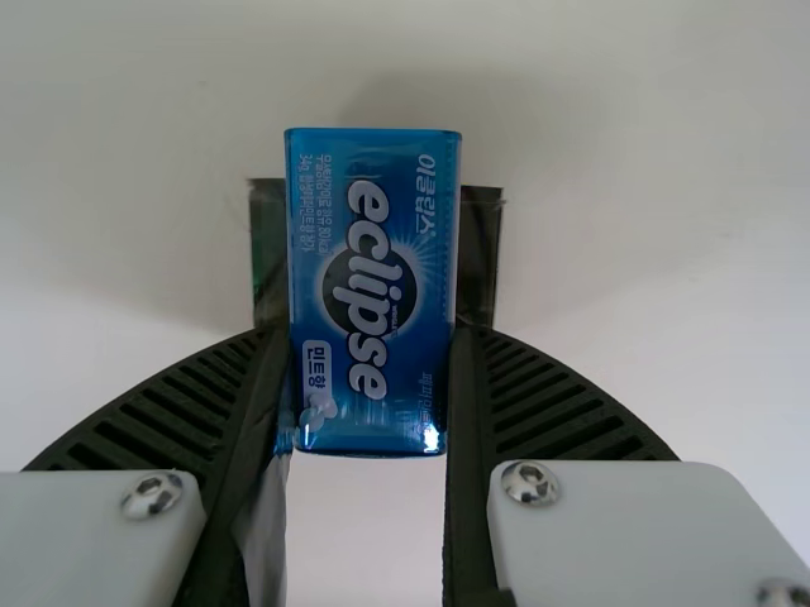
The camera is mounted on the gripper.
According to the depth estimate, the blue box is 0.11 m from the camera.
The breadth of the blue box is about 0.04 m.
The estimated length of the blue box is 0.07 m.
